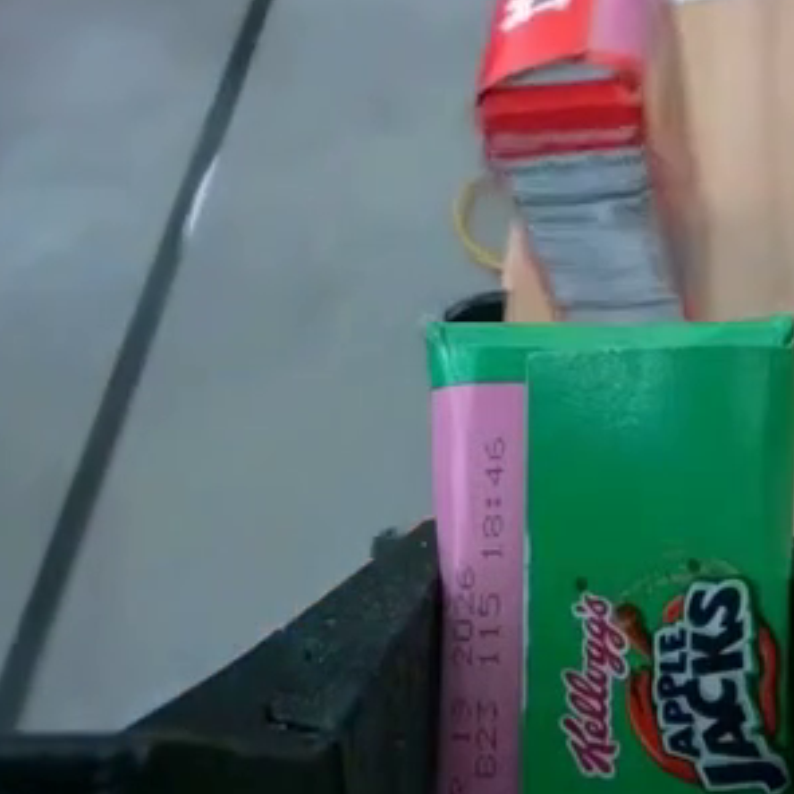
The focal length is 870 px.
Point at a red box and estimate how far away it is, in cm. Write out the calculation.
Location: (578, 114)
Edges: (479, 125), (648, 114)
Size in the image = √((648 − 479)² + (125 − 114)²) = 169 px
True size ≈ 3.9 cm
Depth = focal length × true size ÷ size in the image = 870 × 3.9 ÷ 169 = 20.1 cm
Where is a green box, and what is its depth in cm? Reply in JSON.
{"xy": [634, 626], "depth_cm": 8.6}
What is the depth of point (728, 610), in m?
0.086
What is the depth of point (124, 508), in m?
1.588
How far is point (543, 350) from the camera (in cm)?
9.0
